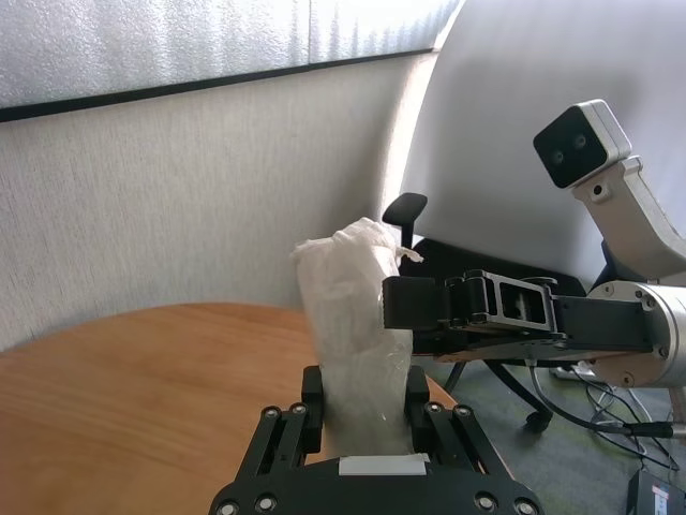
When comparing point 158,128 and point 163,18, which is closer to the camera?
point 163,18

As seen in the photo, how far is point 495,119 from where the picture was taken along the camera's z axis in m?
1.136

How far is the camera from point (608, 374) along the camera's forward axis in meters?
0.231

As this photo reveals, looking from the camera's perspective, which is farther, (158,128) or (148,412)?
(158,128)

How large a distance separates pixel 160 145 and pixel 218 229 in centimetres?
18.7

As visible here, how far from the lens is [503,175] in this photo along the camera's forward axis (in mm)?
1171

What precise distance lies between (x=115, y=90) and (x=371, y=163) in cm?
82.2

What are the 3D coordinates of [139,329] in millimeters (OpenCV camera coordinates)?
(-236, 81, 499)

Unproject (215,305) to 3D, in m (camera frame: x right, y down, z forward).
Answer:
(-0.159, 0.056, 0.547)

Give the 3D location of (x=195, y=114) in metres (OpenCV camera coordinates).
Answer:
(-0.200, -0.207, 0.588)

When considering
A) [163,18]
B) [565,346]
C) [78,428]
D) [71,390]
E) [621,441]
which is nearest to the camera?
[565,346]

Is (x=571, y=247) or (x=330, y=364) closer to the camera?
(x=330, y=364)

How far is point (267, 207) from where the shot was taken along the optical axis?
816 millimetres

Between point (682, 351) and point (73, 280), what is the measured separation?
574 millimetres

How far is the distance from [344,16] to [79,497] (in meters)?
0.836

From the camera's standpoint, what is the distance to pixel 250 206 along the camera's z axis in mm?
766

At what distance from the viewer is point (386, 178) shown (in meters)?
1.346

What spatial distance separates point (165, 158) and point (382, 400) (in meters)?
0.518

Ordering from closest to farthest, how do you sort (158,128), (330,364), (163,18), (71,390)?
(330,364)
(71,390)
(163,18)
(158,128)

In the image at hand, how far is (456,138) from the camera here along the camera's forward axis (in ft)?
3.985

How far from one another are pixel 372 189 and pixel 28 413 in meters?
1.030

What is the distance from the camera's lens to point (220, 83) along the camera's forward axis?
58.1 cm

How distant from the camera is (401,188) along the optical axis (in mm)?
1411
